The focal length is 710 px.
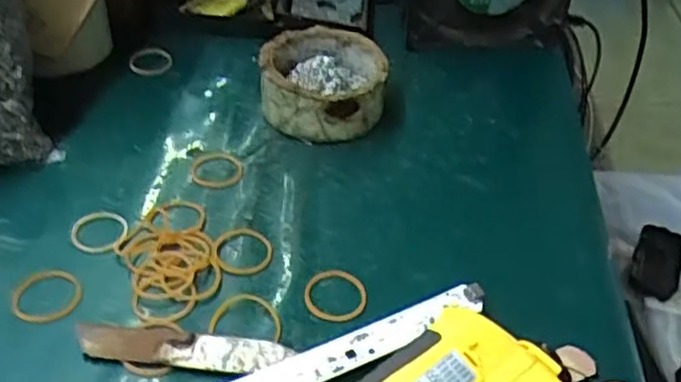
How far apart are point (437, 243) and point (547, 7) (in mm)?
237

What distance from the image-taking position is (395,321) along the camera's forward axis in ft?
1.079

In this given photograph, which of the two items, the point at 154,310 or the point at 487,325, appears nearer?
the point at 487,325

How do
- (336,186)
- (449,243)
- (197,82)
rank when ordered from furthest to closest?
1. (197,82)
2. (336,186)
3. (449,243)

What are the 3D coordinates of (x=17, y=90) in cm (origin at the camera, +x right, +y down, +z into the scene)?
(-18.9, -5.9, 41.6)

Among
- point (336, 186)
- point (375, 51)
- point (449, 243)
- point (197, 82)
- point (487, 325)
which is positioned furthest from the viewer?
point (197, 82)

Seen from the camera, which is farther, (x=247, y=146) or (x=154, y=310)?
(x=247, y=146)

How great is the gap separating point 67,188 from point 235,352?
16.4cm

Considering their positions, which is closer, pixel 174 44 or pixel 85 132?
pixel 85 132

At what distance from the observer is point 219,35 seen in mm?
555

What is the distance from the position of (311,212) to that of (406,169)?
69 mm

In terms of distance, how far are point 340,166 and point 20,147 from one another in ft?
0.619

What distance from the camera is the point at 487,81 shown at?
523 millimetres

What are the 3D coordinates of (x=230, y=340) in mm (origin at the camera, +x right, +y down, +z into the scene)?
(-50, 69, 325)

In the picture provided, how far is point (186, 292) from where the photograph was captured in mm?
352

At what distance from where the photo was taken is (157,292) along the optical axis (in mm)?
351

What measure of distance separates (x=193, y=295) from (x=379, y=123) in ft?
0.586

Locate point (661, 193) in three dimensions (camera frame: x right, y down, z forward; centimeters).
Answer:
(43.5, 0.3, 96.3)

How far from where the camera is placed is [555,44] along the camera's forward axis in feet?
1.781

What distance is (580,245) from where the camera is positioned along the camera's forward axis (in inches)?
14.91

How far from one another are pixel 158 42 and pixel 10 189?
0.600 feet

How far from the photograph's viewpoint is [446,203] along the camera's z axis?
0.406 meters

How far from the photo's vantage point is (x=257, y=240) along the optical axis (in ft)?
1.260
